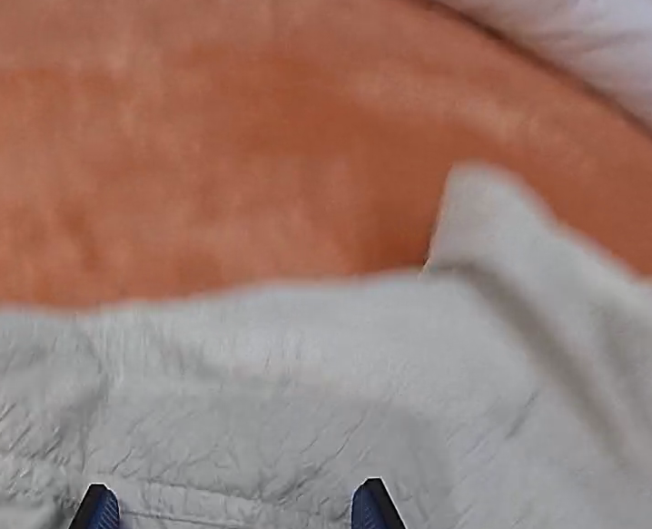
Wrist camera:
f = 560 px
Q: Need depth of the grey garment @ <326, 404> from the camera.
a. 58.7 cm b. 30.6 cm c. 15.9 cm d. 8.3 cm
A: c
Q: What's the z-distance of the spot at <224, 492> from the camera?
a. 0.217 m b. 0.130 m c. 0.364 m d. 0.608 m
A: b
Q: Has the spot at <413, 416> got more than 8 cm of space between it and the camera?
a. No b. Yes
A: b
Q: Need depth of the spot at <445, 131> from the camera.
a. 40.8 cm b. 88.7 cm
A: a
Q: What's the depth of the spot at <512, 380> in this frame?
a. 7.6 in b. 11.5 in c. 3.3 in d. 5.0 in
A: a
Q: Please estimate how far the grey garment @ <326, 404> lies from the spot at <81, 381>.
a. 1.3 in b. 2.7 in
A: b
